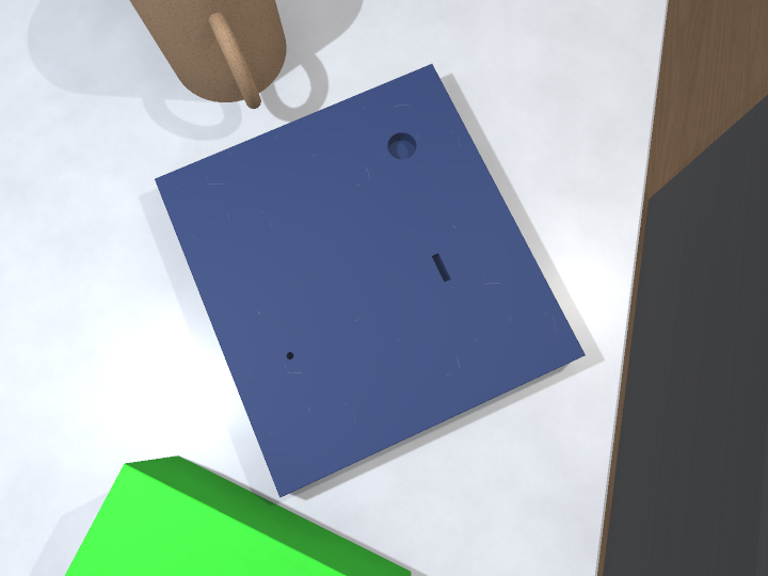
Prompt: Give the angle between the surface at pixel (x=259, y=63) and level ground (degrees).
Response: Roughly 90 deg.

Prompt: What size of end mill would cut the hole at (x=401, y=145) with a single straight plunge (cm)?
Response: Roughly 1.9 centimetres.

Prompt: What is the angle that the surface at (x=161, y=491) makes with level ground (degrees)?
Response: Roughly 1 deg.

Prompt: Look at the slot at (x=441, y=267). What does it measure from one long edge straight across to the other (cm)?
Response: Roughly 0.5 centimetres.

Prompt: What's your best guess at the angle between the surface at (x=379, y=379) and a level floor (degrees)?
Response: Roughly 0 deg.

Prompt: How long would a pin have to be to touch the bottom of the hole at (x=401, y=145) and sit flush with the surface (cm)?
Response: Roughly 1.1 centimetres.

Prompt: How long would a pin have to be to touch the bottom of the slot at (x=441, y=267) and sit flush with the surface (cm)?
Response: Roughly 0.9 centimetres.

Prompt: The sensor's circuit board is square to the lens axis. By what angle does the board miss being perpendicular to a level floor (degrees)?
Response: Roughly 77 deg.

